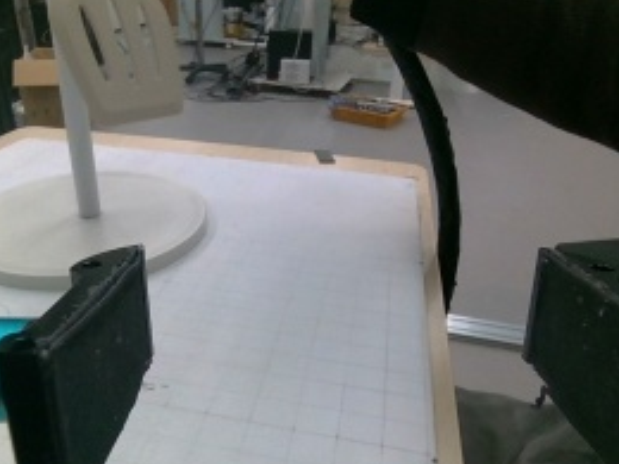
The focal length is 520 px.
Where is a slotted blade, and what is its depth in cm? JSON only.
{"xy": [110, 24], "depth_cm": 32.2}
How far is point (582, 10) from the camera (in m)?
0.323
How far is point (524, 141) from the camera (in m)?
3.034
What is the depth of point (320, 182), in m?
0.579
